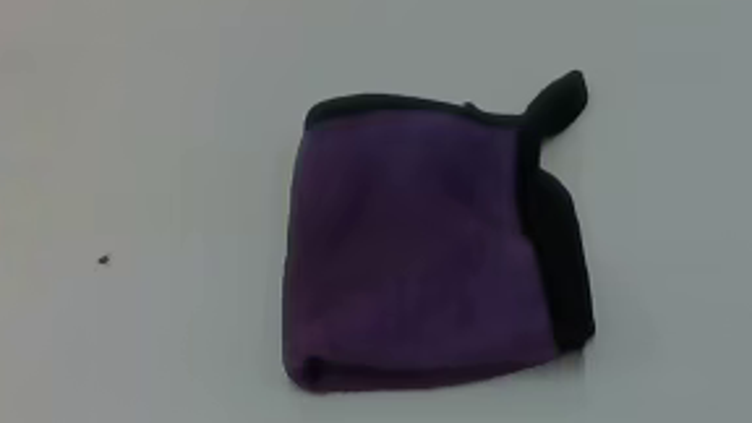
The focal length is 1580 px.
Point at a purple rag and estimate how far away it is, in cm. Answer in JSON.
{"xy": [434, 244], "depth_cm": 57.7}
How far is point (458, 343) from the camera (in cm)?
55.6
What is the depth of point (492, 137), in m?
0.615
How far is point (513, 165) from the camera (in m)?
0.609
